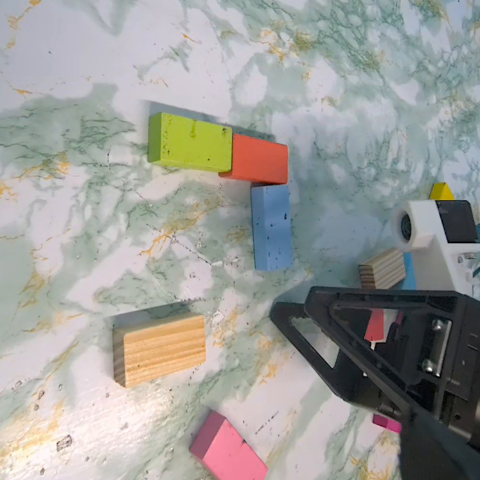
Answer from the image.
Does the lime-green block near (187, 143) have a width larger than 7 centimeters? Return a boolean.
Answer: False
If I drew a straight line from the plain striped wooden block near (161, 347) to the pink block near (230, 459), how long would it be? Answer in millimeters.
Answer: My estimate is 96 millimeters.
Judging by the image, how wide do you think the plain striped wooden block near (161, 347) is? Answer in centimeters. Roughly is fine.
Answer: 3 centimeters or so.
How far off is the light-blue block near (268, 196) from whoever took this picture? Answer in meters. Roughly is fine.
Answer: 0.33 meters or so.
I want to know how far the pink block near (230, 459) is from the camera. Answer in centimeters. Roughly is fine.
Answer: The pink block near (230, 459) sits about 29 centimeters away.
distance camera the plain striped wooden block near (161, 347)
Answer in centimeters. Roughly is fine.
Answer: Around 26 centimeters.
